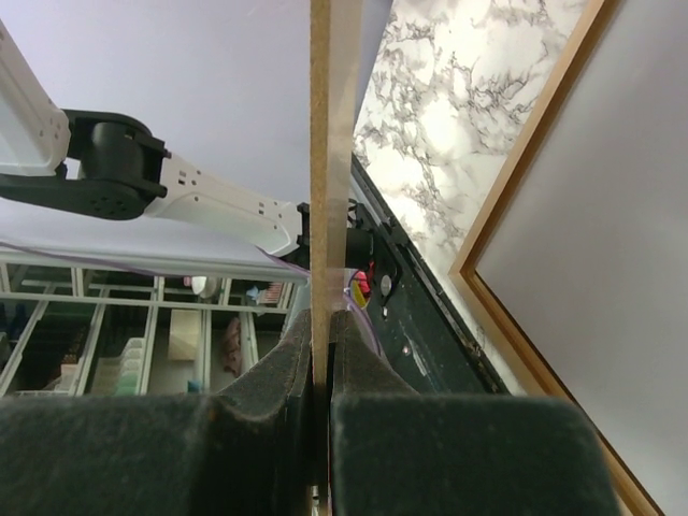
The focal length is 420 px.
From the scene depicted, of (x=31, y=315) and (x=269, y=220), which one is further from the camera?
(x=31, y=315)

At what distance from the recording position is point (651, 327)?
0.263m

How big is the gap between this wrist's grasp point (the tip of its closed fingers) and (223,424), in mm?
113

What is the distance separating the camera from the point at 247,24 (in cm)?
69.6

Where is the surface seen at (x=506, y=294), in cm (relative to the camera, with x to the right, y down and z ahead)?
(14.6, 3.1, 38.4)

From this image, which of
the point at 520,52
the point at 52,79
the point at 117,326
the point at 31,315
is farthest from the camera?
the point at 117,326

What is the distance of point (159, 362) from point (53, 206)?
2.554 m

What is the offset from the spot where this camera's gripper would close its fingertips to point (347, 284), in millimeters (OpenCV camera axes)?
(8, 21, 573)

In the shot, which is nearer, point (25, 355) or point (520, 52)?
point (520, 52)

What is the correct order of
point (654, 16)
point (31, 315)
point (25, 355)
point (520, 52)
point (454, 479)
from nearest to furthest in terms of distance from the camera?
1. point (454, 479)
2. point (654, 16)
3. point (520, 52)
4. point (25, 355)
5. point (31, 315)

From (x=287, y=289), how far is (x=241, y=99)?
209.9 centimetres

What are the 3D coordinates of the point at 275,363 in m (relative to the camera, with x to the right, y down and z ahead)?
(-0.016, 0.023, 0.092)

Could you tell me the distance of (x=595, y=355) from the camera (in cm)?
29.8

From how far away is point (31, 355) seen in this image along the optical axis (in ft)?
7.514

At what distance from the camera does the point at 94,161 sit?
1.285 feet

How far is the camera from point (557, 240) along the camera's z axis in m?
0.337

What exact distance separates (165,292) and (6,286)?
0.848m

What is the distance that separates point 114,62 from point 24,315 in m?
2.471

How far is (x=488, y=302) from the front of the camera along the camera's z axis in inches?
15.79

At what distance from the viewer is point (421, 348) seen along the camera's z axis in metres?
0.510

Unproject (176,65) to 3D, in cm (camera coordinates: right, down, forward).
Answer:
(-28.8, -33.0, 70.7)

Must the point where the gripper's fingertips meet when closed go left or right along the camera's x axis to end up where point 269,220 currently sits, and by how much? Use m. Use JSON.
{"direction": "left", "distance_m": 0.090}

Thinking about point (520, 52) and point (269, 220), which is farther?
point (269, 220)

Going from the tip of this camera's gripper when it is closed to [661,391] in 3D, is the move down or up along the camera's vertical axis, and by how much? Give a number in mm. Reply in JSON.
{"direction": "down", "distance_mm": 61}

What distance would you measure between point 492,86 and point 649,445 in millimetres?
338

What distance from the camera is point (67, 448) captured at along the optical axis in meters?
0.031

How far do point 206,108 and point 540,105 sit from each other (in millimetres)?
600
